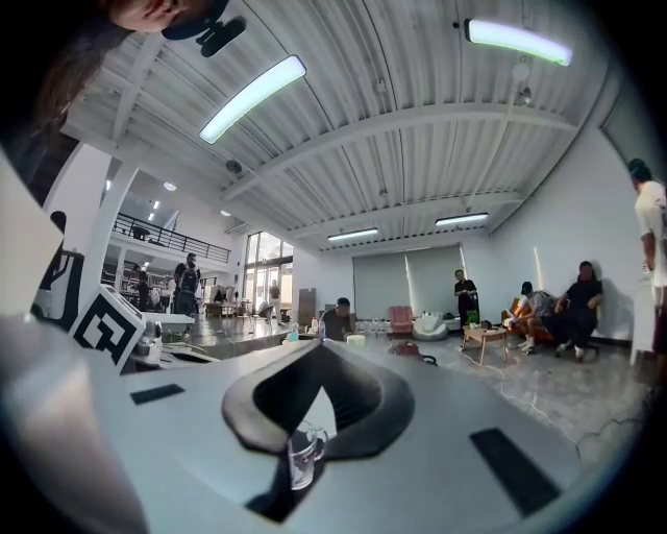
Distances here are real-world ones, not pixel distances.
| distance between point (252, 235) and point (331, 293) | 4.69 m |
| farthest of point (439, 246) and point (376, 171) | point (439, 246) |
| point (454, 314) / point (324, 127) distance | 5.18 m |
